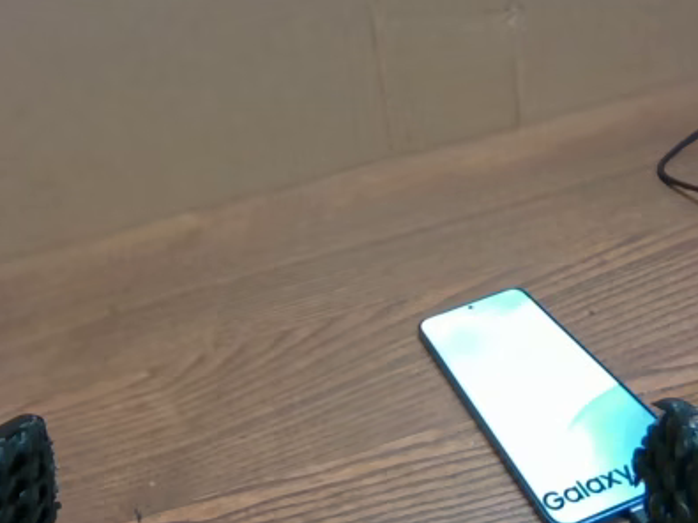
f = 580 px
**Question:** Estimate, in the real 3D scene, the distance from pixel (619, 506) to pixel (117, 515). I need it in centimetres. Tell me briefly.
**Answer:** Estimated: 24 cm.

**Question:** Estimate, in the real 3D scene, the distance from pixel (85, 462) to pixel (470, 377). I need it in centimetres. Tell me briefly.
**Answer:** Estimated: 23 cm.

**Question:** Estimate, in the real 3D scene, the distance from pixel (241, 352) to pixel (430, 497). I need it in centimetres. Tell me briefly.
**Answer:** Estimated: 17 cm.

**Question:** Pixel (85, 462) is how far from the camera (centimetres)? Tell me briefly.
**Answer:** Looks like 33 cm.

**Question:** Would you say pixel (117, 515) is behind pixel (241, 352), depth-wise, from the camera's view?
**Answer:** No

**Question:** Does the gap between the lens and pixel (619, 506) exceed 40 cm?
**Answer:** No

**Question:** Find the distance between pixel (470, 377) and the camera. I need it in centimetres. Tell me briefly.
**Answer:** 32 cm, roughly.

